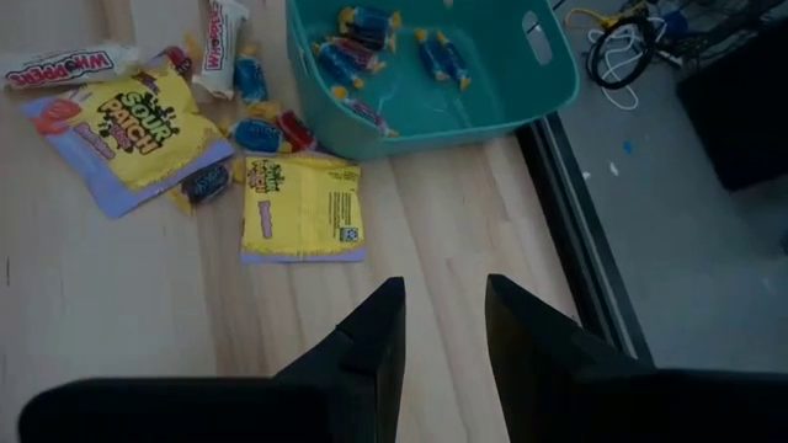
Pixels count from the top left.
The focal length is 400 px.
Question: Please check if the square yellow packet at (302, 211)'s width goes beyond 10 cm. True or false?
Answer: False.

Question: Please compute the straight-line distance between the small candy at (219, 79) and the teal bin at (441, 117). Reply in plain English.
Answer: 17.2 cm or so.

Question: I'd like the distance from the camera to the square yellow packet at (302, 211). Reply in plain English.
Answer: 26.6 cm, roughly.

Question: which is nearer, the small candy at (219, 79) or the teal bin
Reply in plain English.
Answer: Looks like the small candy.

